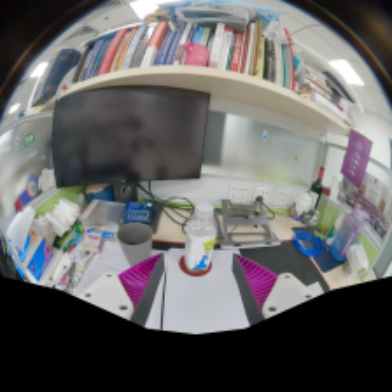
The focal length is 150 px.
Input: What's the depth of the black monitor at (131,137) in this frame? Tell me briefly.
Output: I'd say 16.8 inches.
Input: What's the depth of the white sheet at (196,312) in this frame? Tell me briefly.
Output: I'd say 9.9 inches.
Input: What's the depth of the metal rack at (242,219) in this frame? Tell me briefly.
Output: I'd say 21.2 inches.
Input: What's the depth of the dark cup at (135,233) in this frame? Tell me briefly.
Output: I'd say 14.4 inches.
Input: What's the depth of the small white bottle at (198,242) in this frame? Tell me briefly.
Output: I'd say 12.2 inches.
Input: From this photo, how wide is the small white bottle at (198,242)? Tell me briefly.
Output: The small white bottle at (198,242): about 2.5 inches.
